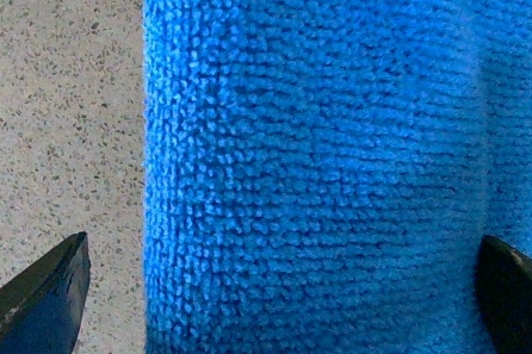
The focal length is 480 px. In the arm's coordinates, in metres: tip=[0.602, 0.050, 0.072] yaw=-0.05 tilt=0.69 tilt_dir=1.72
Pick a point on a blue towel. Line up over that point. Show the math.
Blue towel: at (348, 12)
Going straight down, the gripper lands at: (275, 253)
Error right in the image ≈ 0.014 m
Error up in the image ≈ 0.041 m
Image right, in the arm's axes = (cos(yaw), sin(yaw)) = (cos(-0.05), sin(-0.05)) = (0.999, -0.050)
Image up, in the arm's axes = (-sin(yaw), cos(yaw)) = (0.050, 0.999)
Move = error right × image right + error up × image up = 0.014 × (0.999, -0.050) + 0.041 × (0.050, 0.999) = (0.016, 0.040) m
Goal = tip + move = (0.602, 0.050) + (0.016, 0.040) = (0.618, 0.090) m
Distance to move = √(0.016² + 0.040²) = 0.043 m
Lined up already (within 0.02 m)? 0.043 ≥ 0.02, so no
